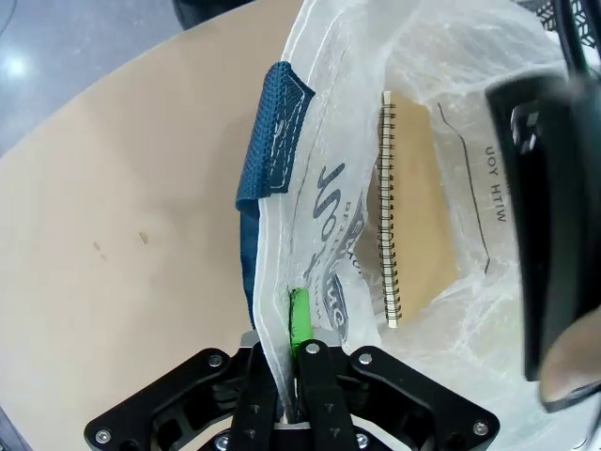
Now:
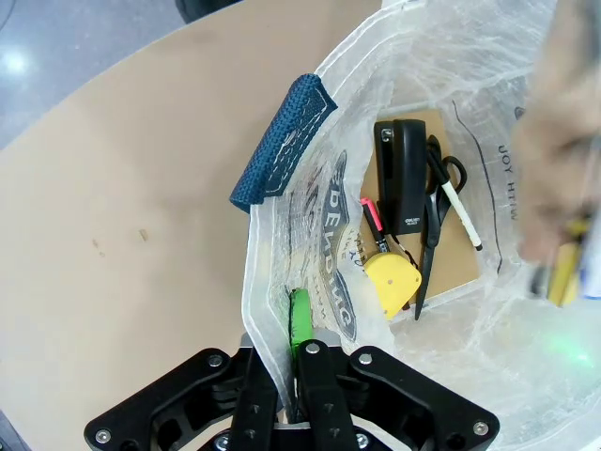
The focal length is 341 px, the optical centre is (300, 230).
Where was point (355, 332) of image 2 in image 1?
[346, 332]
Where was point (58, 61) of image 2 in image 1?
[60, 65]
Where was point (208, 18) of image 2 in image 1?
[206, 23]
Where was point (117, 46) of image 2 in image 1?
[118, 50]
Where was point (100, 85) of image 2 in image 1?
[100, 91]
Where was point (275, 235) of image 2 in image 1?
moved
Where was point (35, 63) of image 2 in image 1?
[36, 68]
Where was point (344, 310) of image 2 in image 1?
[337, 311]
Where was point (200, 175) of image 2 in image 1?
[198, 179]
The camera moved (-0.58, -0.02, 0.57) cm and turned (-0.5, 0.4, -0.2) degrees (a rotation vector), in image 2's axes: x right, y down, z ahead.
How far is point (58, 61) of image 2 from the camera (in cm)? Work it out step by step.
In image 1: (60, 65)
Lens distortion: too large to triangulate
Depth ≈ 108.8 cm
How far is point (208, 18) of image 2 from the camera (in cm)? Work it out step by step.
In image 1: (206, 23)
Lens distortion: too large to triangulate
Depth ≈ 32.5 cm
